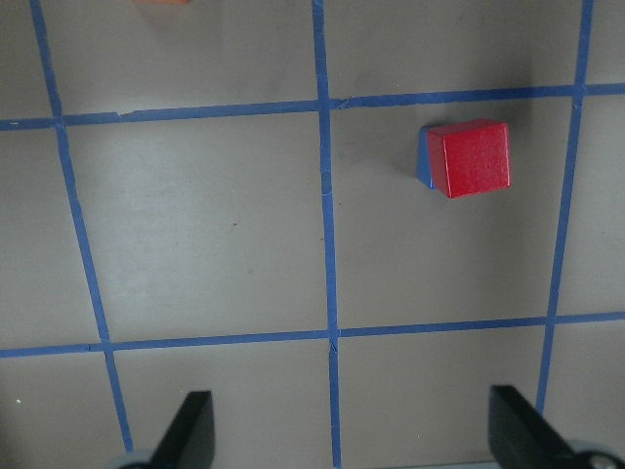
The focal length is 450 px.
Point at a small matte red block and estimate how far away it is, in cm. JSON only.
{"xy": [470, 151], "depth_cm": 34.1}
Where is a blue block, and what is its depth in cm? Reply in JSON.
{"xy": [424, 175], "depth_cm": 41.5}
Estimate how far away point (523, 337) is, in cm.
50.1
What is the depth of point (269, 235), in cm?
45.9
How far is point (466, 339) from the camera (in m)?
0.500
